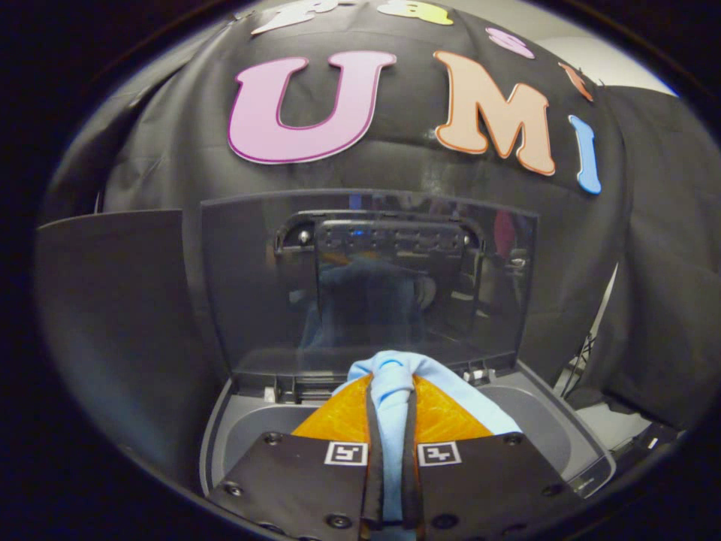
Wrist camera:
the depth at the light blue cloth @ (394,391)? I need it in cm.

Close to 10.9 cm.

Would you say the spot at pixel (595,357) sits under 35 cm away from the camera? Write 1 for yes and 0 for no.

0

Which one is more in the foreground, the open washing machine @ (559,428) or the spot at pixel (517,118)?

The open washing machine @ (559,428), by the look of it.

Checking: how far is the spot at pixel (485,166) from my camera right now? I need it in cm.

I'd estimate 36.8 cm.

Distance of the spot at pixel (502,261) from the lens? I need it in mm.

The spot at pixel (502,261) sits about 222 mm away.

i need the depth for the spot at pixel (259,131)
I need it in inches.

Looks like 12.8 in.

